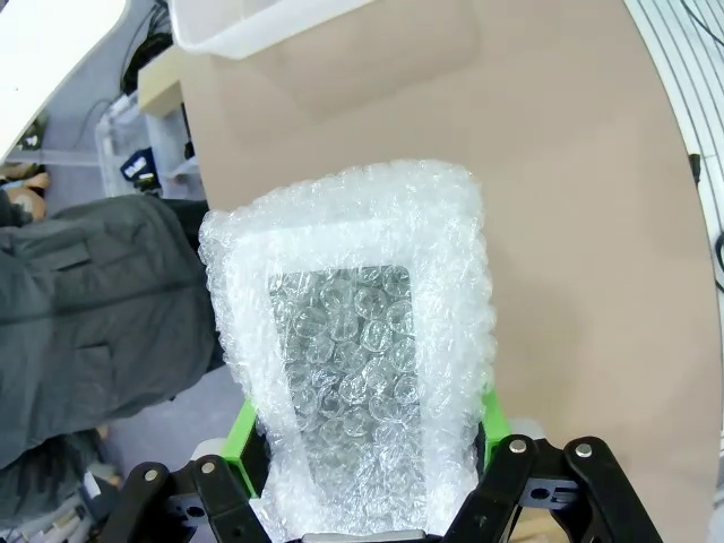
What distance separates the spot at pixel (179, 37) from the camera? 15.2 in
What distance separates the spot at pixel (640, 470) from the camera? 16.3 in
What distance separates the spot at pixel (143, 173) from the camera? 62.8 in
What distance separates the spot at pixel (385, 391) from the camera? 4.4 in
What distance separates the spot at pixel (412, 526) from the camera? 4.9 in
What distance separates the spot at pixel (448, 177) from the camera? 4.2 in
